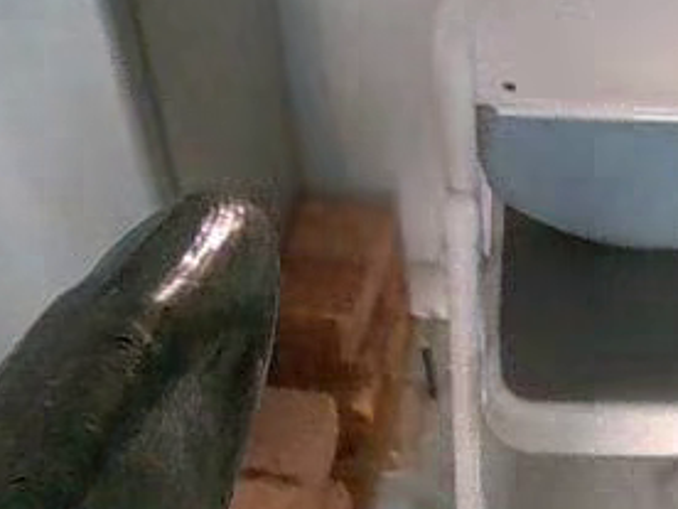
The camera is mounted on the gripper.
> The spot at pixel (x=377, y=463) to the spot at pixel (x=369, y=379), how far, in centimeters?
9.3
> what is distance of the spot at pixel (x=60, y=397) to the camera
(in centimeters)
7.1
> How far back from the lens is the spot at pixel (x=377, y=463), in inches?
42.0
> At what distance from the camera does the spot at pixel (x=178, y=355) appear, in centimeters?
7.9
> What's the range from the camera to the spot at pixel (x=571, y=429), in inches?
24.4
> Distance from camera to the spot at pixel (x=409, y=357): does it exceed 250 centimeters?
No
